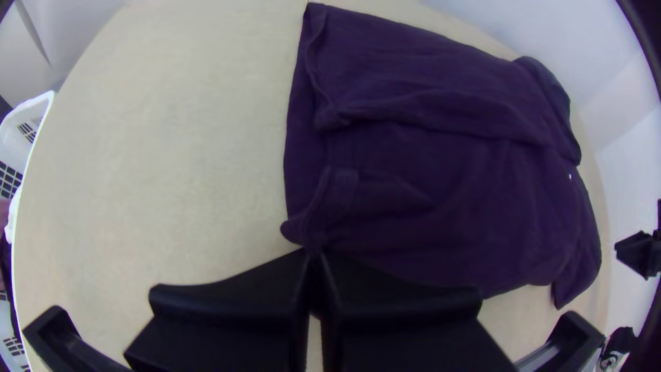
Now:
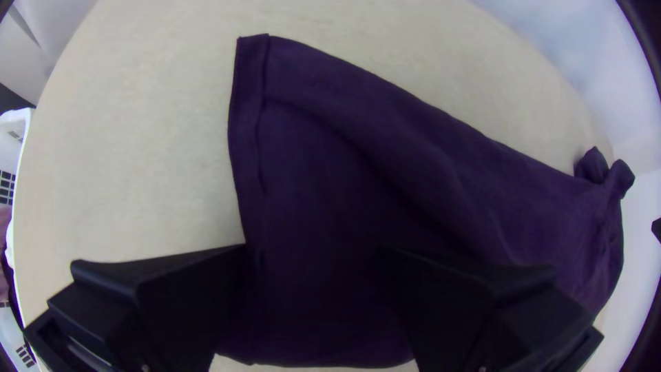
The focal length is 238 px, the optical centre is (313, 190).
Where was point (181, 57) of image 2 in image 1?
[192, 44]
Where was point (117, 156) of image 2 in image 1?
[147, 93]
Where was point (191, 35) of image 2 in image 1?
[198, 33]
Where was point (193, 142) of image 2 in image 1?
[200, 78]
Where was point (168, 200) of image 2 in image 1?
[181, 107]
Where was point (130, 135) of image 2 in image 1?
[158, 82]
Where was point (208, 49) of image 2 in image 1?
[209, 39]
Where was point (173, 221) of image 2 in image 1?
[183, 117]
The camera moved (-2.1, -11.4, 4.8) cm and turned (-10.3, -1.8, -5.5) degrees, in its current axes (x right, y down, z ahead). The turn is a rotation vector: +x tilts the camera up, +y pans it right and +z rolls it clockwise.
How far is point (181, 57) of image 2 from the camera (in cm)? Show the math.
Match in image 1: (192, 44)
Lens distortion: too large to triangulate
Estimated depth ≈ 11.7 cm
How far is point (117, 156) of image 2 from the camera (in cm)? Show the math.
Match in image 1: (147, 93)
Lens distortion: too large to triangulate
Estimated depth ≈ 10.6 cm
